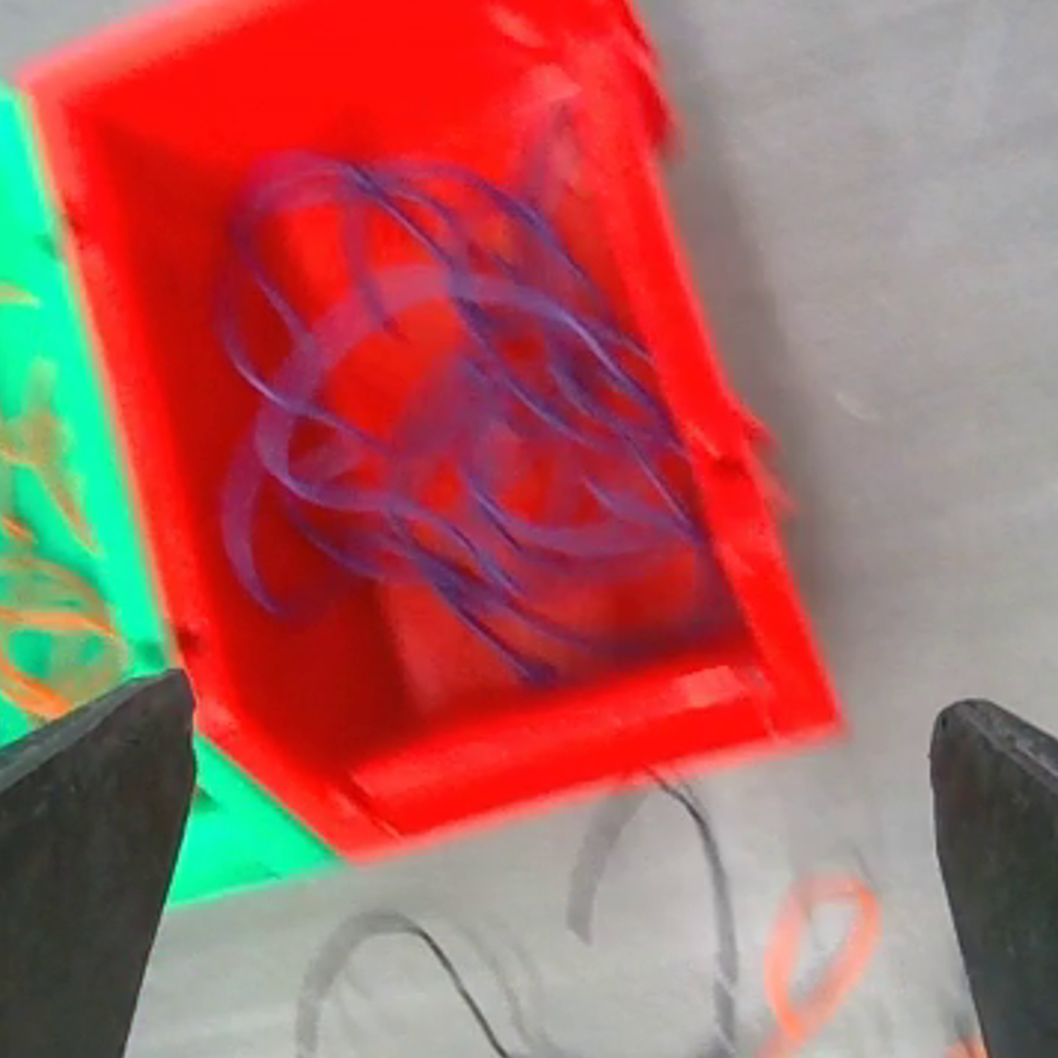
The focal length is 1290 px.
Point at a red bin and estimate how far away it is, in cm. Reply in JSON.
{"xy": [375, 49], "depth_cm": 27.5}
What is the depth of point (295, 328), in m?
0.31
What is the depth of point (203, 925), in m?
0.35
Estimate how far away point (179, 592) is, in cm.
25.6
